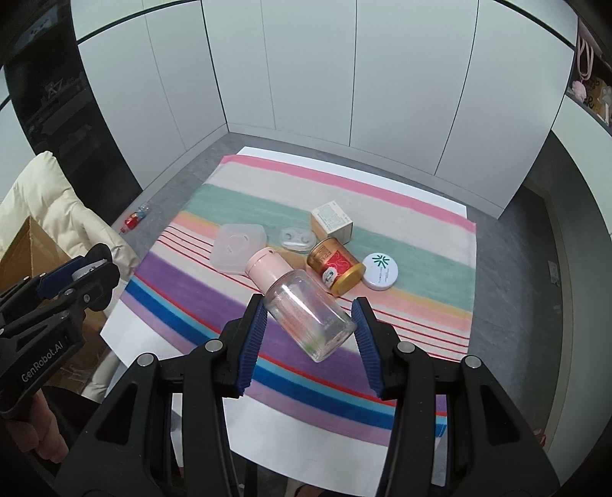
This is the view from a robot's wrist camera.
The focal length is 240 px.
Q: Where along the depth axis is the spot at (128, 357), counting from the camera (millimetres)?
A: 263 millimetres
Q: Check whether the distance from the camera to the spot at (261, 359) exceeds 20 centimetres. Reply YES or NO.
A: YES
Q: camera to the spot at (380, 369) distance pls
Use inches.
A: 2.7 inches
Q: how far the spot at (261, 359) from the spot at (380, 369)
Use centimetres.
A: 24.9 centimetres
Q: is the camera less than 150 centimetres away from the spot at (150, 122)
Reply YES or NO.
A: YES
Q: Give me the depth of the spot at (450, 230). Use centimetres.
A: 37.9 centimetres
